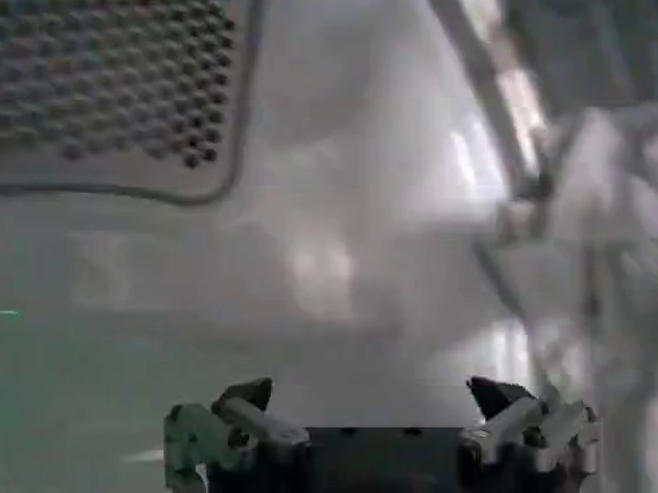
Give me the range from the camera to point (538, 382). Measure in centimetres.
Approx. 31cm
Who's closer to the camera, point (125, 32) or point (609, 229)?
Point (125, 32)
How far does the camera sit from the clothes at (641, 253)? Measure in centimetres.
Approx. 26cm
What distance separates point (651, 371) from the camera? Measure in centimetres.
Approx. 25cm
Estimate the distance between the camera and point (300, 399). Measure in centimetres.
Approx. 24cm
Estimate the distance between the camera and point (639, 156). Measure in centimetres.
Approx. 26cm
